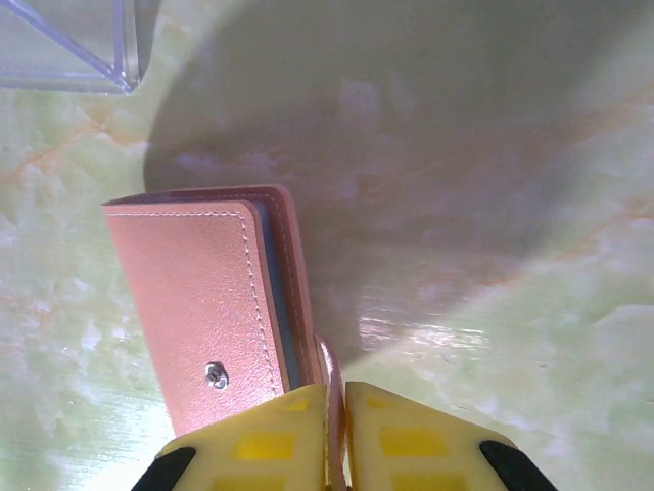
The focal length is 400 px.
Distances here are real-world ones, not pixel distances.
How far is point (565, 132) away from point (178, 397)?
0.158 metres

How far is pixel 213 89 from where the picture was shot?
12.8cm

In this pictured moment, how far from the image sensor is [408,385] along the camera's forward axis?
149mm

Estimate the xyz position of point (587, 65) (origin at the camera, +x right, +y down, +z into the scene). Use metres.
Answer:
(0.071, -0.050, 0.109)

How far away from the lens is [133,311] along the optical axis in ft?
0.525

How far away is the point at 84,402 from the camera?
0.180 metres

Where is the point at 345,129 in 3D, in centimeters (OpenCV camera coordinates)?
(0.5, -3.7, 12.5)

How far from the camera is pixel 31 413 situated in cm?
18.8

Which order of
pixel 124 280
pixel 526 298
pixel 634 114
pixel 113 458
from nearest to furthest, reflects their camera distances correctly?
pixel 634 114 < pixel 526 298 < pixel 124 280 < pixel 113 458

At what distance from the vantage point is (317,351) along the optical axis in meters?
0.136

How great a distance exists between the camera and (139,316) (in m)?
0.141

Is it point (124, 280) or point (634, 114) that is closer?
point (634, 114)

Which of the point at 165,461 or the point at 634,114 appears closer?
the point at 165,461

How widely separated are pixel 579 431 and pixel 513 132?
0.110 meters

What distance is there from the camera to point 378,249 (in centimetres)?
13.5

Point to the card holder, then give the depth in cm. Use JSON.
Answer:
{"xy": [194, 307], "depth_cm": 12.5}

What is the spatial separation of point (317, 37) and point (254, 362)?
0.100m

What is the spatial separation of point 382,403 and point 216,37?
0.116 m
